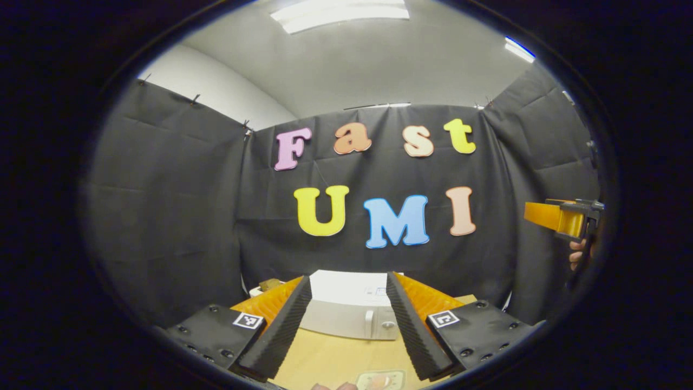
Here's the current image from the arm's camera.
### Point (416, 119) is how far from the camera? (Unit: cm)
106

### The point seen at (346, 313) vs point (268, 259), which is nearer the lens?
point seen at (346, 313)

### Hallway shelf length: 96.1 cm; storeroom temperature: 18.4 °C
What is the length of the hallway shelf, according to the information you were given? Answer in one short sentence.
The hallway shelf is 96.1 cm long.

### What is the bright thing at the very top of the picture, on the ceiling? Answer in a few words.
A ceiling light

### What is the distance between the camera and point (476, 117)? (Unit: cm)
95

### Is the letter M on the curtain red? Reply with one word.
No

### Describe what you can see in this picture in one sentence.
Through a round fisheye view, my two black-and-orange gripper fingers point toward a whitish box-shaped object on a light wooden surface, with colourful letters on a black curtain behind it and another orange-tipped device held at the right.

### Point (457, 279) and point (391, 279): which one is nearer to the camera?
point (391, 279)

